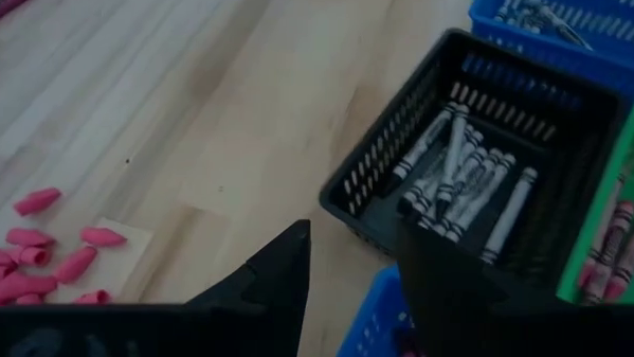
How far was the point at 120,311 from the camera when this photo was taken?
0.034 meters

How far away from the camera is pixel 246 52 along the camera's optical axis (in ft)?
0.990

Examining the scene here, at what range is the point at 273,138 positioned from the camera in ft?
0.840

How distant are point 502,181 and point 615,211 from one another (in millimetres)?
67

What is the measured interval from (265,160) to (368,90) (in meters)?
0.100

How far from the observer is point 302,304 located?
0.291 feet

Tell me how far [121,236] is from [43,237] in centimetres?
4.9

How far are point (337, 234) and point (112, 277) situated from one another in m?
0.141

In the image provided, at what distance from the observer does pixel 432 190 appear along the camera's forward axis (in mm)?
215

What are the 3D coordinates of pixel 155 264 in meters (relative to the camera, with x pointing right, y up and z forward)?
(-0.101, -0.053, 0.216)

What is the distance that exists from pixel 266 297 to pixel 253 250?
0.160 metres

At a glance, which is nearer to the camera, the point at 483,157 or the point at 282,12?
the point at 483,157

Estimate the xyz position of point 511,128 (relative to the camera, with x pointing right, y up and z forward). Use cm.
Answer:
(13.9, 3.5, 23.8)

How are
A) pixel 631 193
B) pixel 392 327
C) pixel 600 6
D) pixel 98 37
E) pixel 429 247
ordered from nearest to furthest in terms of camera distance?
pixel 429 247 → pixel 392 327 → pixel 631 193 → pixel 600 6 → pixel 98 37

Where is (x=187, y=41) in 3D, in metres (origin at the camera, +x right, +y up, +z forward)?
(-0.117, 0.124, 0.313)

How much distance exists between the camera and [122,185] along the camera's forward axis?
9.63 inches

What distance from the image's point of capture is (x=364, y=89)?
0.273 m

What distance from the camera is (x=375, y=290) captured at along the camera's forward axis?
0.472 ft

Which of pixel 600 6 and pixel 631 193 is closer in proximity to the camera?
pixel 631 193

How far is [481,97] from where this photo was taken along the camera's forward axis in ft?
0.784

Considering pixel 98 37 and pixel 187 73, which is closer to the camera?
pixel 187 73

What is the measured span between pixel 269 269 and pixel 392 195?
0.166m

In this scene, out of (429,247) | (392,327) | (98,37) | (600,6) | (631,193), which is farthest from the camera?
(98,37)
